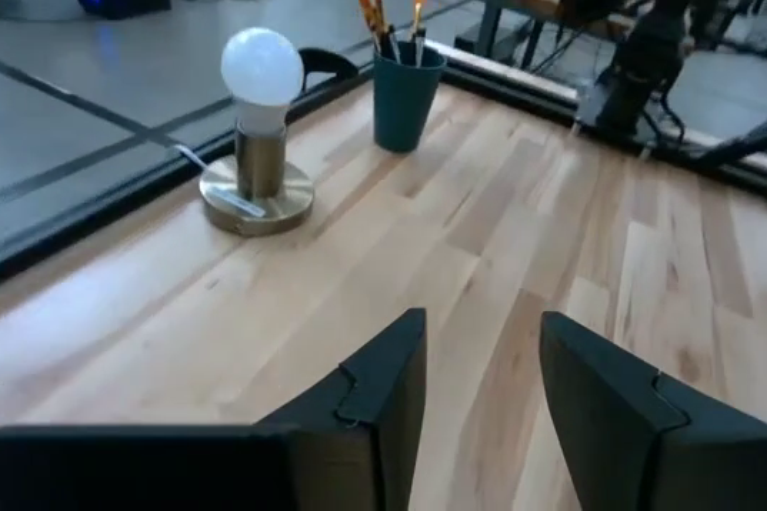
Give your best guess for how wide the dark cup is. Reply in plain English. Somewhere near 64 mm.
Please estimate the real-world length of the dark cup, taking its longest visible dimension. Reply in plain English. I'd say 120 mm.
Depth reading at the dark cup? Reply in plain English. Maybe 484 mm.
